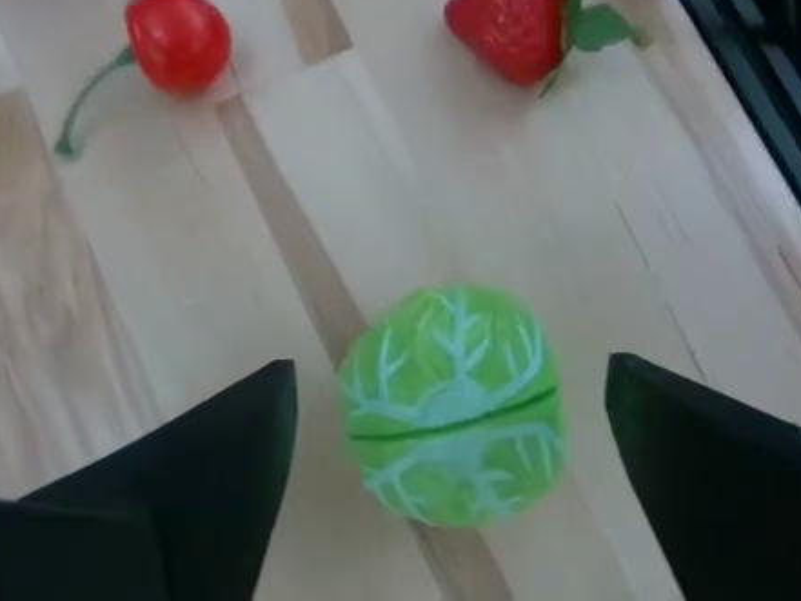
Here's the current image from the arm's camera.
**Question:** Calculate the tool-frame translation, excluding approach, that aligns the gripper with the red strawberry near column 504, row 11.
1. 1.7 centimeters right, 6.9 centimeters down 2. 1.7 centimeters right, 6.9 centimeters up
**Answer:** 2

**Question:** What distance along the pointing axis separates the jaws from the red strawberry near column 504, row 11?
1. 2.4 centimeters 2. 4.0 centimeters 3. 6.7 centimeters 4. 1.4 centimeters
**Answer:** 3

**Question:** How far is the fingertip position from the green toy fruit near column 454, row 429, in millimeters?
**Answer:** 11 millimeters

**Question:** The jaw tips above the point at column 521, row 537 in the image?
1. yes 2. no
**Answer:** 1

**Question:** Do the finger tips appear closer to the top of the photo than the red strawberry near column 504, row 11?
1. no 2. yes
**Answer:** 1

